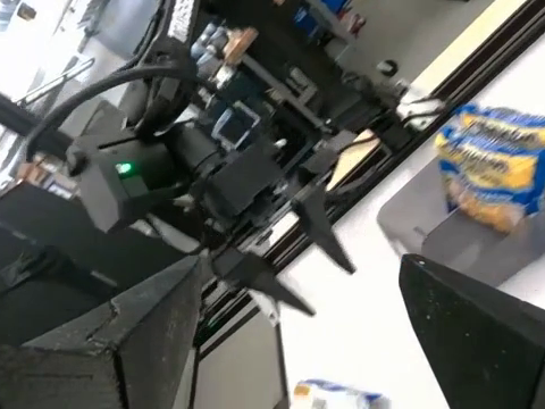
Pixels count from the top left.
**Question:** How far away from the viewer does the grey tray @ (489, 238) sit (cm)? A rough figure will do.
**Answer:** The camera is separated from the grey tray @ (489, 238) by 37 cm.

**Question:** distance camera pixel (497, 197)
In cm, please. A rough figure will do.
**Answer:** Looking through the camera, pixel (497, 197) is about 37 cm away.

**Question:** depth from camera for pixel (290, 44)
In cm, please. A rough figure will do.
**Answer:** The camera sees pixel (290, 44) at a depth of 53 cm.

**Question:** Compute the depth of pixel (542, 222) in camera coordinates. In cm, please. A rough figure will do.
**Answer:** Seen from the camera, pixel (542, 222) lies at a depth of 35 cm.

